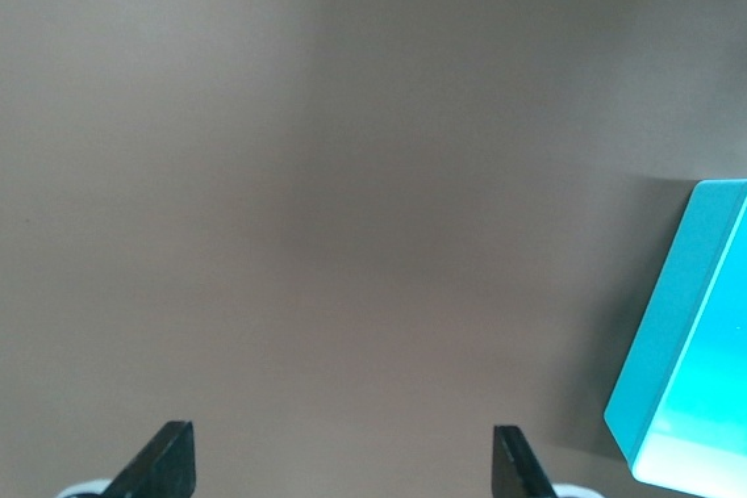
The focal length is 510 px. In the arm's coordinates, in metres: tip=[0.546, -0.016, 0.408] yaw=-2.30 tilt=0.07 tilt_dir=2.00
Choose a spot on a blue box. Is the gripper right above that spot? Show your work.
Blue box: pixel (687, 339)
Where the gripper would land: (379, 236)
Offset right in the image ≈ 0.293 m
Offset up in the image ≈ -0.087 m
Image right, in the arm's axes = (cos(yaw), sin(yaw)) = (cos(-2.30), sin(-2.30)) = (-0.666, -0.746)
Image up, in the arm's axes = (-sin(yaw), cos(yaw)) = (0.746, -0.666)
Move = offset right × image right + offset up × image up = 0.293 × (-0.666, -0.746) + (-0.087) × (0.746, -0.666) = (-0.260, -0.161) m
New position = tip + move = (0.546, -0.016) + (-0.260, -0.161) = (0.286, -0.177) m
Length of the move = √((-0.260)² + (-0.161)²) = 0.306 m
Lined up (within 0.02 m)? 0.306 ≥ 0.02, so no
